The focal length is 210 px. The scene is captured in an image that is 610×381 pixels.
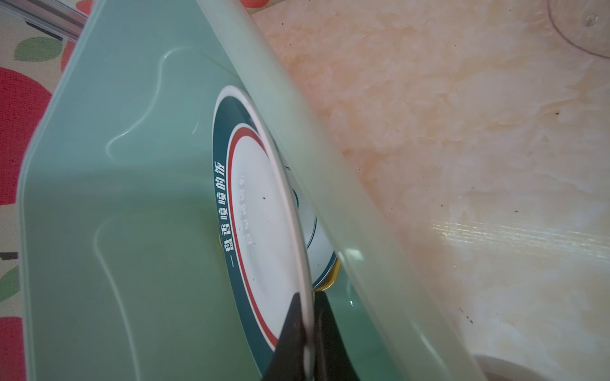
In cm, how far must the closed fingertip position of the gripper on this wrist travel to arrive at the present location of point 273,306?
7.4

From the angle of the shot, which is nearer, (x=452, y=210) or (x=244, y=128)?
(x=244, y=128)

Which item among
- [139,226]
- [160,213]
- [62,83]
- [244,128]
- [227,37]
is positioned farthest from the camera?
[160,213]

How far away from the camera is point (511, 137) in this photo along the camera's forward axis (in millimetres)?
187

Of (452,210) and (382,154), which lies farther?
(382,154)

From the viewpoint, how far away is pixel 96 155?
206 mm

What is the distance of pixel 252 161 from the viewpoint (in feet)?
0.46

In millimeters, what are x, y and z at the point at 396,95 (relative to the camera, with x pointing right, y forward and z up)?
(96, 234, 89)

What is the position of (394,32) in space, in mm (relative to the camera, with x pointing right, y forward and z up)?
(97, 239, 157)

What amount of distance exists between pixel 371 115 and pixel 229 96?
0.17 m

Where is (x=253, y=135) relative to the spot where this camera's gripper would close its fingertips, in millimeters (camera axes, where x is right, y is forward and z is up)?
(-31, 30, 76)

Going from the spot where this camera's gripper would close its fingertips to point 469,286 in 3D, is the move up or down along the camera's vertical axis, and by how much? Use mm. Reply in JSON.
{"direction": "down", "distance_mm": 39}

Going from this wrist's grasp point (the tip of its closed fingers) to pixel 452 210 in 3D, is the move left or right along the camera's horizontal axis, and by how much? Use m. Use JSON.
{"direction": "right", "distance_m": 0.139}

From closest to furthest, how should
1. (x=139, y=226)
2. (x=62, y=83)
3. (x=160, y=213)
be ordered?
(x=62, y=83) → (x=139, y=226) → (x=160, y=213)

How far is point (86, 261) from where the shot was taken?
193mm

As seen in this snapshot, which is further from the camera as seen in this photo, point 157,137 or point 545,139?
point 157,137

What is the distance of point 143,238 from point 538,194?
0.38 metres

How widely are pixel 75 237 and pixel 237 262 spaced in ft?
0.49

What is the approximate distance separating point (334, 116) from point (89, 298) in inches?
11.40

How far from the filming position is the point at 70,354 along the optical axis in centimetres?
15.9

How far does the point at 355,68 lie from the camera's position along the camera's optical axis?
25.7 centimetres

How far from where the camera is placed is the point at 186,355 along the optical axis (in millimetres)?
206

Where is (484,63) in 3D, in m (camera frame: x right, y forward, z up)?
(0.165, 0.200, 0.104)

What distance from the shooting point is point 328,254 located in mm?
227

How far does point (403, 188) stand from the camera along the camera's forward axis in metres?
0.22

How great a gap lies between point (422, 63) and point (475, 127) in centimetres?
8.2

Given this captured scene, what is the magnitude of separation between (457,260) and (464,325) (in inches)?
2.12
